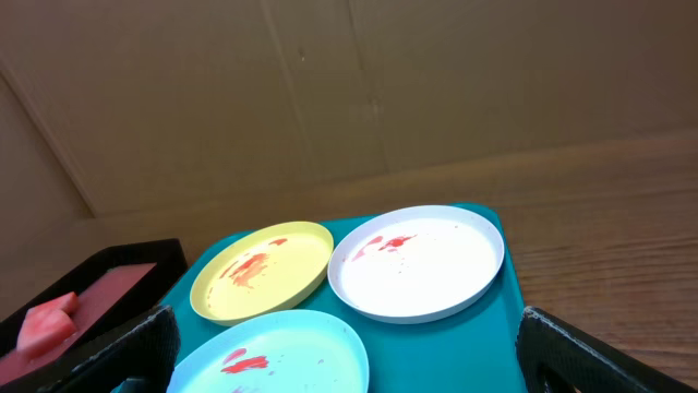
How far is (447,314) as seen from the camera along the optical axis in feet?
1.01

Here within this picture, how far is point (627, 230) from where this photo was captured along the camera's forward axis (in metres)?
0.35

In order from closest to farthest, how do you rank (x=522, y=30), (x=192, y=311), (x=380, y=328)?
(x=380, y=328) → (x=192, y=311) → (x=522, y=30)

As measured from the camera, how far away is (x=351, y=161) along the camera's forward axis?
662 mm

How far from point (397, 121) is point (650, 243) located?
0.38m

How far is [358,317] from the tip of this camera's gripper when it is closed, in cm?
26.7

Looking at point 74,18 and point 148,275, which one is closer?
point 148,275

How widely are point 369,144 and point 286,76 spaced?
188 millimetres

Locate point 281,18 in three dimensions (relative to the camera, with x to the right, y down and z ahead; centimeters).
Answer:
(-10.5, -29.0, 57.7)

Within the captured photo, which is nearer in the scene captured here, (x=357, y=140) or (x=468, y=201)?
(x=468, y=201)

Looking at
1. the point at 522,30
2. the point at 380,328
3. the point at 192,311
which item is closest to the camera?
the point at 380,328

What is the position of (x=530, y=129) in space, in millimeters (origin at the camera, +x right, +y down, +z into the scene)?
(289, -103, 551)

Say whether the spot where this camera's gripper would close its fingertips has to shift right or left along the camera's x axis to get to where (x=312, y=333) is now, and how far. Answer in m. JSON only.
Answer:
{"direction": "left", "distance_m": 0.031}

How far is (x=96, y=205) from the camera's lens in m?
0.92

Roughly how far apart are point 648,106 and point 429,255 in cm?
39.8

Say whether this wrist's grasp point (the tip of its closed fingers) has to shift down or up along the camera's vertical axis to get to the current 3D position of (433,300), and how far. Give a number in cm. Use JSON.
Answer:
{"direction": "down", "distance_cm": 6.4}

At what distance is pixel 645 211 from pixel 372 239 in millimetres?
293

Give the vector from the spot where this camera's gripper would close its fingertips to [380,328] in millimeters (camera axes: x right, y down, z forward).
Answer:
(32, 88, 232)

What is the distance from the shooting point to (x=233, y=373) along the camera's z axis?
31.5 centimetres

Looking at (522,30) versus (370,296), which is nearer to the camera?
(370,296)

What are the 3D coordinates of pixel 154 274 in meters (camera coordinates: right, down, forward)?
(-0.260, 0.108, 0.478)

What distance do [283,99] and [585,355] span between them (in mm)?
630

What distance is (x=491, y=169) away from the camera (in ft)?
1.78

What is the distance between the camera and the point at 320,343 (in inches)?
12.61

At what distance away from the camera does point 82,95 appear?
76.5 centimetres

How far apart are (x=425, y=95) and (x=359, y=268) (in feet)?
1.04

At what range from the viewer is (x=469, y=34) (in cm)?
51.5
